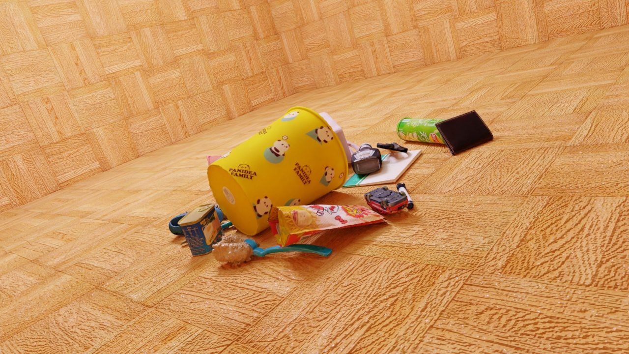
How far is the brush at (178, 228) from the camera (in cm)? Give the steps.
Opposite edges: (168, 228), (221, 210)
Actual span parallel to the image plane ≈ 13.9 cm
Apparent span = sqrt((221 - 168)^2 + (228 - 210)^2) = 56 px
Focal length ≈ 450 px
Distance = focal length * actual span / apparent span = 450 * 13.9 / 56 = 111.7 cm
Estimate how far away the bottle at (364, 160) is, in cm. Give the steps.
Opposite edges: (366, 142), (366, 174)
Actual span parallel to the image plane ≈ 8.5 cm
Apparent span = 174 - 142 = 32 px
Distance = focal length * actual span / apparent span = 450 * 8.5 / 32 = 119.5 cm
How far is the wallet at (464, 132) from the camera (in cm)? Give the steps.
Opposite edges: (443, 140), (485, 123)
Actual span parallel to the image plane ≈ 11.4 cm
Apparent span = sqrt((485 - 443)^2 + (140 - 123)^2) = 45 px
Distance = focal length * actual span / apparent span = 450 * 11.4 / 45 = 114.0 cm
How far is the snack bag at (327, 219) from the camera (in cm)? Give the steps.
Opposite edges: (277, 241), (382, 215)
Actual span parallel to the image plane ≈ 20.6 cm
Apparent span = sqrt((382 - 277)^2 + (241 - 215)^2) = 108 px
Distance = focal length * actual span / apparent span = 450 * 20.6 / 108 = 85.8 cm
